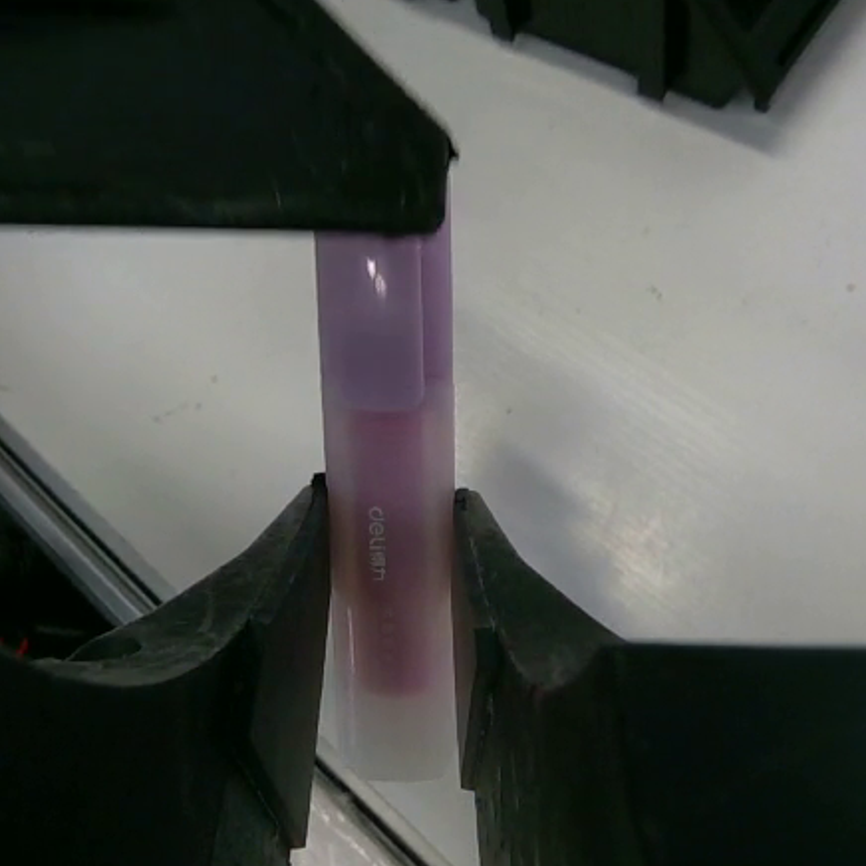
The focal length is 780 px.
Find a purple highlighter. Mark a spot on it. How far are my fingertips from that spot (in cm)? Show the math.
Where the fingertips would meet: pixel (391, 509), depth ≈ 14.9 cm
Purple highlighter: pixel (386, 294), depth ≈ 12.9 cm
Ahead = object depth - fingertip depth = 12.9 - 14.9 = -2.0 cm
Right of the fingertips ≈ 0.0 cm
Down from the fingertips ≈ -3.8 cm
Straight-line distance = √(ahead² + right² + down²) = √((-2.0)² + 0.0² + (-3.8)²) = 4.3 cm
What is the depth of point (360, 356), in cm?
13.2
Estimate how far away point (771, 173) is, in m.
0.345
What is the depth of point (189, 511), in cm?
37.5
